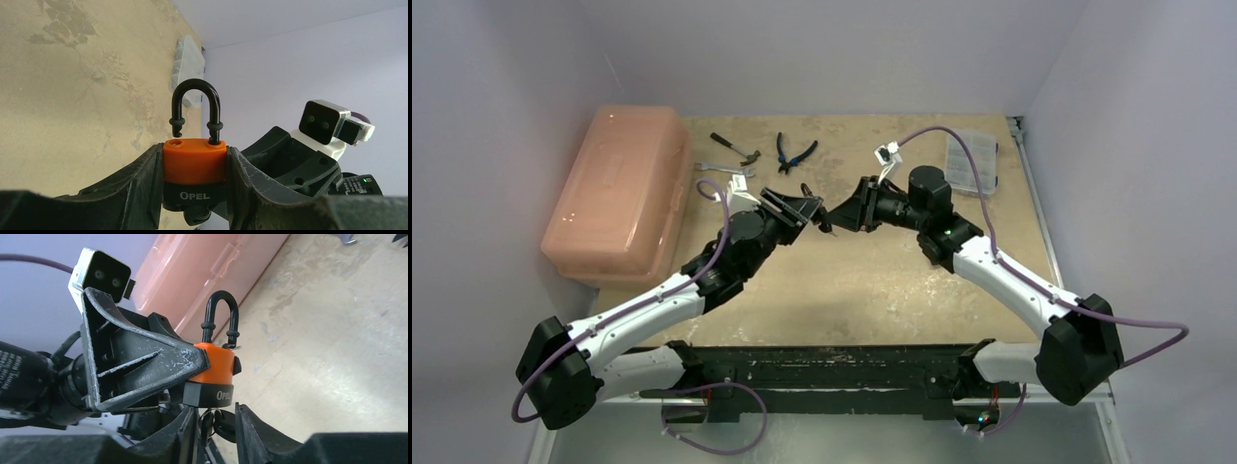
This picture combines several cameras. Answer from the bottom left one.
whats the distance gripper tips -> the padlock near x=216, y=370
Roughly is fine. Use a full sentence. The distance from the fingertips to the padlock near x=216, y=370 is 2 centimeters.
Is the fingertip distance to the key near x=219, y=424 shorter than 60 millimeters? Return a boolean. true
